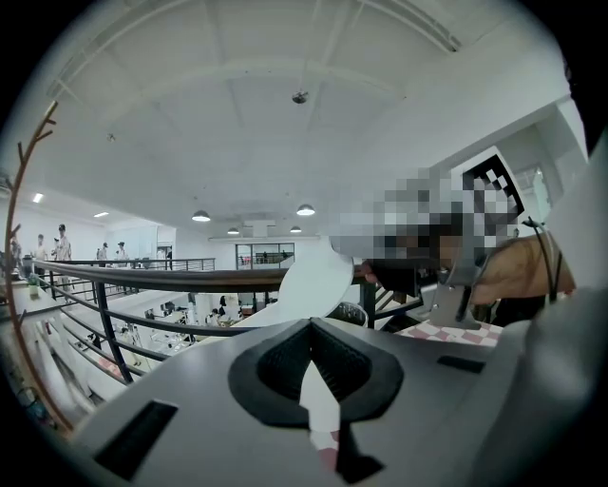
- How far away does the surface at <284, 126> sit from the point where this was shot? Round it.
- 8 ft
- is the surface at <385, 325> further away than 4.1 ft from cam
Write 1 for yes and 0 for no.
- 1
- Please tell me the depth of the surface at <253, 164> as seen from the camera. Round it.
- 11 ft
- The surface at <351, 168> is how far from the camera? Round it.
- 11 ft
- Could you tell me how far apart the surface at <253, 164> and the surface at <385, 325> really are? Round it.
- 15 ft
- What's the range from the camera to the surface at <172, 252>? Round it.
- 12 ft
- What's the distance from my viewpoint to the surface at <348, 169>? Round it.
- 11 ft
